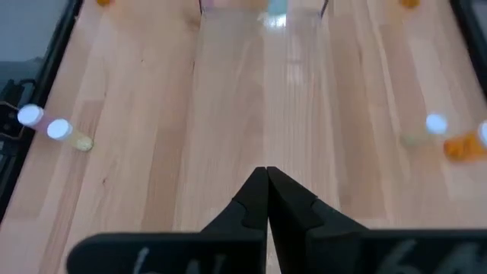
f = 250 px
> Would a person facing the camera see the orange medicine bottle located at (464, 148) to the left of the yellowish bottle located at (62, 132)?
yes
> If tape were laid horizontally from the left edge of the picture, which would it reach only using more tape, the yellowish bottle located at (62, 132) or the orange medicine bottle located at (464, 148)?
the orange medicine bottle
